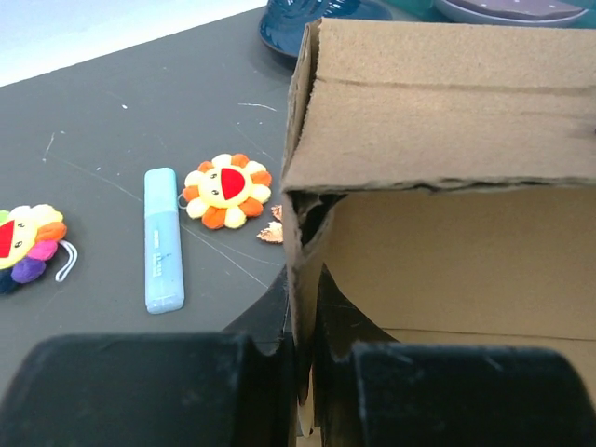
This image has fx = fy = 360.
Taking depth into account, the spot at pixel <403, 78> and the spot at pixel <209, 118> are 31 cm apart.
As the crow flies, the spot at pixel <143, 318> to the blue marker at <162, 240> is 5 cm.
Of the spot at pixel <458, 20> and the spot at pixel <143, 318>, the camera is closer to the spot at pixel <143, 318>.
The camera's distance to the spot at pixel <387, 103> comes out to 7 cm.
